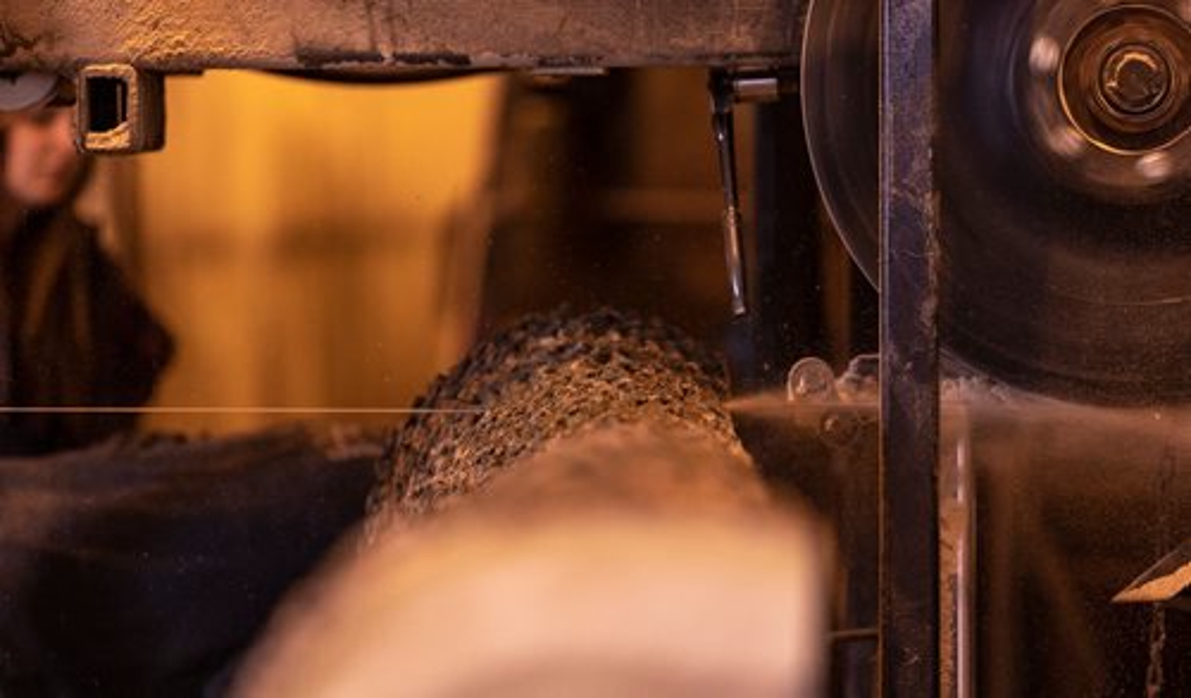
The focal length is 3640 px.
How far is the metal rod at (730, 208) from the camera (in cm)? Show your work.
Opposite edges: (719, 71), (736, 316)
True size ≈ 17.8 cm
Size in the image = sqrt((736 - 719)^2 + (316 - 71)^2) = 246 px
Depth = focal length * true size / size in the image = 3640 * 17.8 / 246 = 263.4 cm
